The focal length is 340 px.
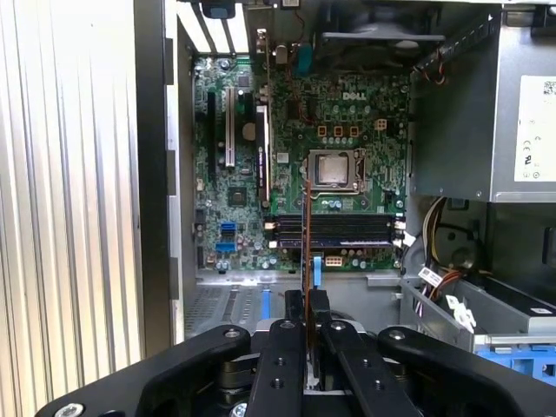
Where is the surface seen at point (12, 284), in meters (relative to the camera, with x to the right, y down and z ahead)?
(-0.330, 0.090, 0.420)

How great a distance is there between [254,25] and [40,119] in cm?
27.8

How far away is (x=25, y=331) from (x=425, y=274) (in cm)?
49.1

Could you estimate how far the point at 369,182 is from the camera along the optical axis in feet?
1.315

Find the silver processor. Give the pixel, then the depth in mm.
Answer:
(330, 168), 393 mm

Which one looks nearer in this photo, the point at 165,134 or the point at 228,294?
the point at 165,134

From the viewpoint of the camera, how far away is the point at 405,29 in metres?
0.250

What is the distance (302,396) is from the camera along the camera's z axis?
0.264 ft

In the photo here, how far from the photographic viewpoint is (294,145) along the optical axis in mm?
394

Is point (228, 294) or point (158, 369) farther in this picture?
point (228, 294)

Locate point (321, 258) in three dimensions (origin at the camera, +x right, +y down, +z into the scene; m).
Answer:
(0.050, 0.054, 0.400)

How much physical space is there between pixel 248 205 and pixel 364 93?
7.25 inches

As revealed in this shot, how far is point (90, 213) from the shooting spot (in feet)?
1.342

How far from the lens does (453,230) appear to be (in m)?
0.420

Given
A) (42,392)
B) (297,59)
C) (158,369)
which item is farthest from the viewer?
(42,392)

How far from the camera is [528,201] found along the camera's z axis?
0.263 meters

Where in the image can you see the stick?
[307,235]

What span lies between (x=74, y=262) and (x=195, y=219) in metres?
0.167

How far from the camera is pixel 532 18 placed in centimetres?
24.6
